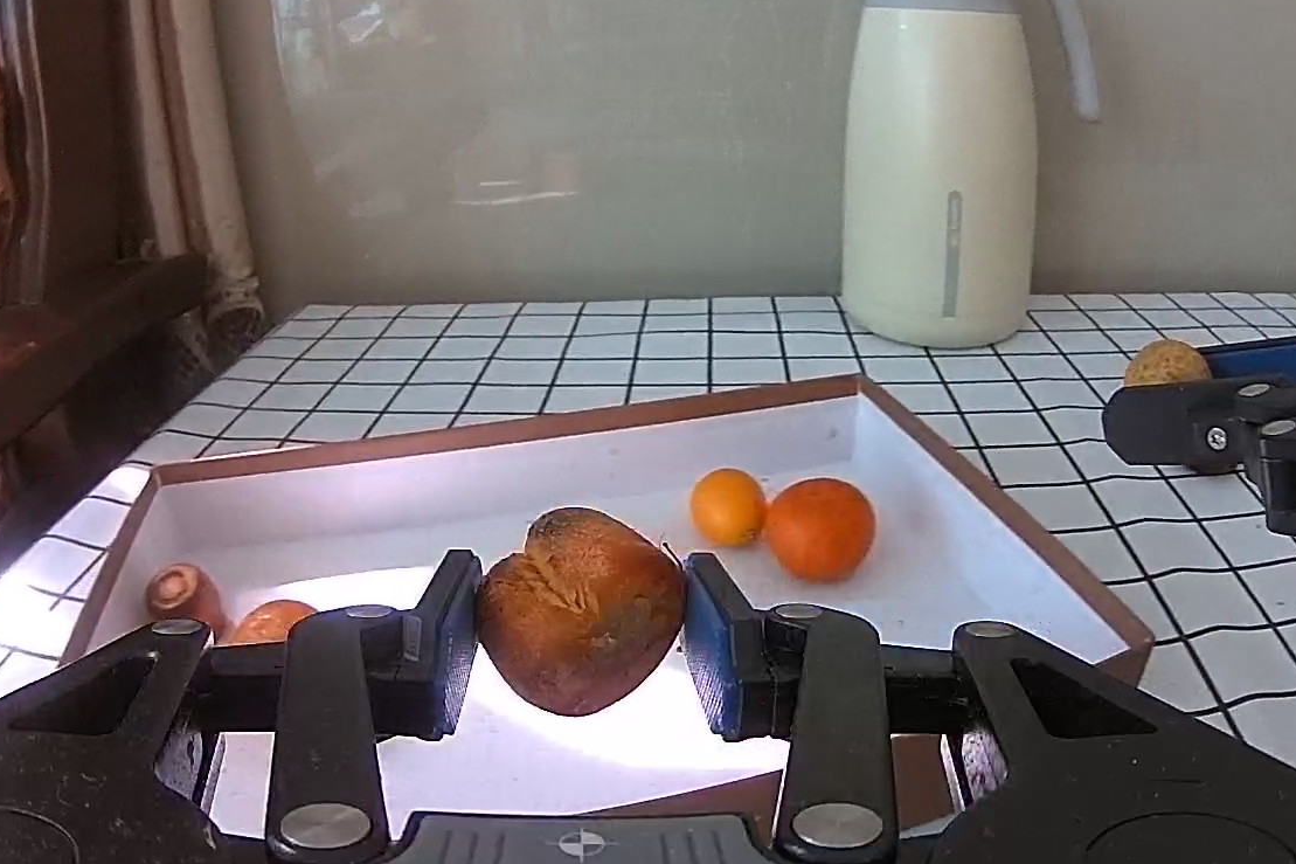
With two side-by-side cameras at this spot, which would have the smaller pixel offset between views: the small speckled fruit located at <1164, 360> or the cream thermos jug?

the cream thermos jug

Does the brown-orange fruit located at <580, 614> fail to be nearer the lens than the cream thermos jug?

no

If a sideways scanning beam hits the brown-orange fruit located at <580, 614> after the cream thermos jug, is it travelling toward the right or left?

left

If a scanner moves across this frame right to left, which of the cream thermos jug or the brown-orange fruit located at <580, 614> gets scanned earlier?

the cream thermos jug

